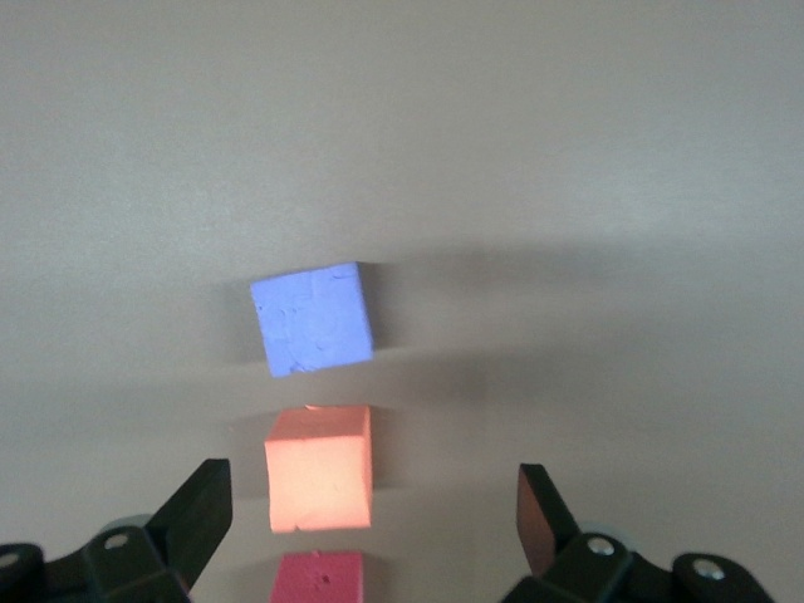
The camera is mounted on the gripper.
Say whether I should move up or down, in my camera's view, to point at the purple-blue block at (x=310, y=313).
up
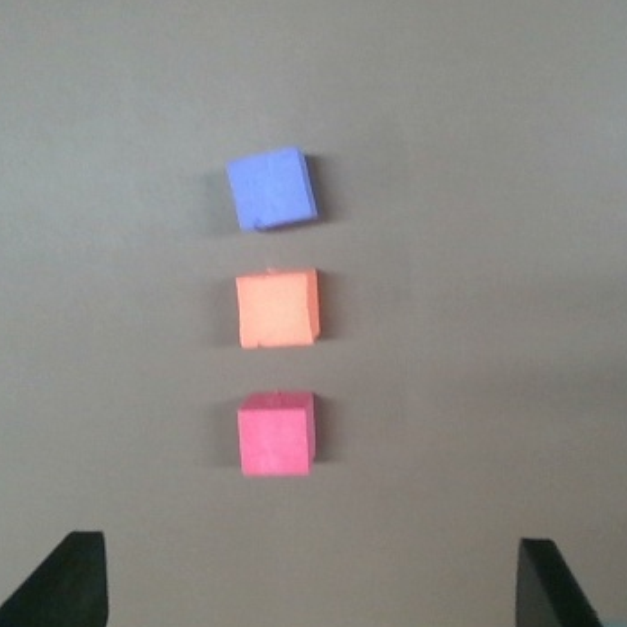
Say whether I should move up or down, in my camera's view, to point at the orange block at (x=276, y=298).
up
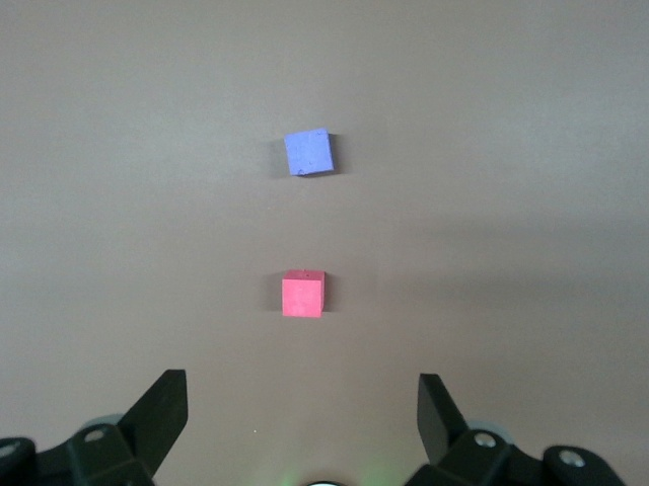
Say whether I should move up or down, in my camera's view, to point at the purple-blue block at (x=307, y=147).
up
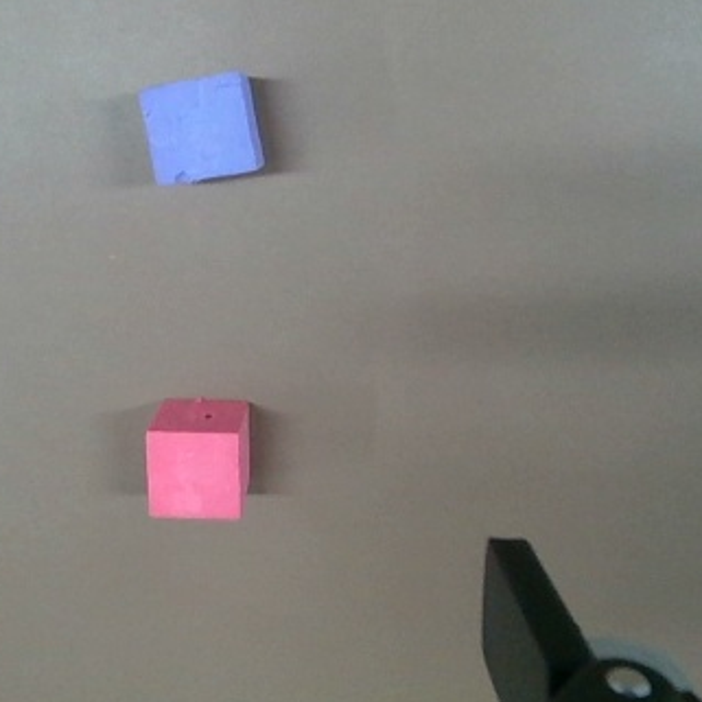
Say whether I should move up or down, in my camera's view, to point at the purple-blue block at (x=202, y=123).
up
